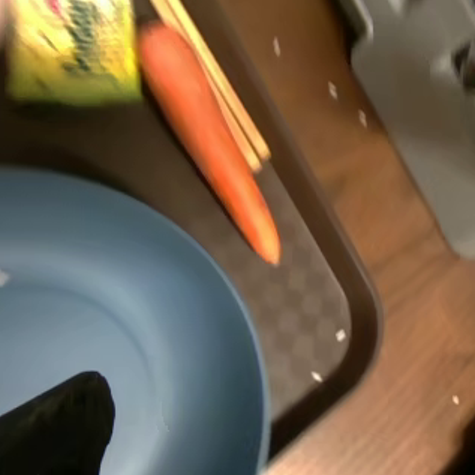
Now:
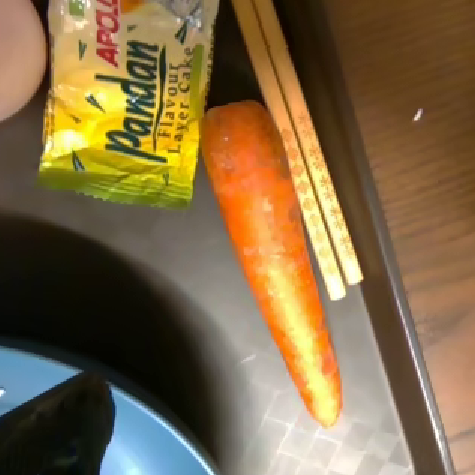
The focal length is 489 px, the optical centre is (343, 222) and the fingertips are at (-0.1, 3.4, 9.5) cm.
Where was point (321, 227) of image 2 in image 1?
[232, 119]
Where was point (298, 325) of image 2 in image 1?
[235, 174]
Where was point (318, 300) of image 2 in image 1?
[244, 159]
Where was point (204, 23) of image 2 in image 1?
out of view
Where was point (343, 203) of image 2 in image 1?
[244, 103]
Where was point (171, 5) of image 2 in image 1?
out of view
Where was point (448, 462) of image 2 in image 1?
[368, 278]
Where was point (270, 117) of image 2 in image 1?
[185, 41]
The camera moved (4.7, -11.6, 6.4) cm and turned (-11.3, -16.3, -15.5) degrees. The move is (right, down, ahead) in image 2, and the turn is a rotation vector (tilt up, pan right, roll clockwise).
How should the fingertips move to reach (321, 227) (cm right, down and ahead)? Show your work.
Same point in image 1: (232, 119)
Lens distortion: small
Without the rotation = (232, 119) rotated by (11.3, 16.3, 15.5) degrees = (416, 7)
Parallax in y = 7 - 227 = -220 px
Pixels from centre = 7 - 222 = -215 px
Depth = (focal length * move down - pixels from centre * move ahead) / parallax = (489 * (-11.6) - (-215) * 6.4) / (-220) = (-5672.4 - (-1376)) / (-220) = -4296.4 / (-220) = 19.5 cm
Right of the camera = (x - centre x) * depth / focal length = (321 - 343) * 19.5 / 489 = -0.9 cm
Down from the camera = (y - centre y) * depth / focal length = (227 - 222) * 19.5 / 489 = 0.2 cm
Offset = (right, down, depth) - fingertips = (-0.9, 0.2, 19.5) - (-0.1, 3.4, 9.5) = (-0.8, -3.2, 10.0) cm
Would the fingertips close on that exact spot? no
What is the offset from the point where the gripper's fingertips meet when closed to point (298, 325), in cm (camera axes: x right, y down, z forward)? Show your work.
Same point in image 1: (235, 174)
Lens distortion: small
Without the rotation = (235, 174) rotated by (11.3, 16.3, 15.5) degrees = (404, 66)
Parallax in y = 66 - 325 = -259 px
Pixels from centre = 66 - 222 = -156 px
Depth = (focal length * move down - pixels from centre * move ahead) / parallax = (489 * (-11.6) - (-156) * 6.4) / (-259) = (-5672.4 - (-998.4)) / (-259) = -4674 / (-259) = 18.0 cm
Right of the camera = (x - centre x) * depth / focal length = (298 - 343) * 18.0 / 489 = -1.7 cm
Down from the camera = (y - centre y) * depth / focal length = (325 - 222) * 18.0 / 489 = 3.8 cm
Offset = (right, down, depth) - fingertips = (-1.7, 3.8, 18.0) - (-0.1, 3.4, 9.5) = (-1.6, 0.4, 8.5) cm
Would the fingertips close on that exact spot? no
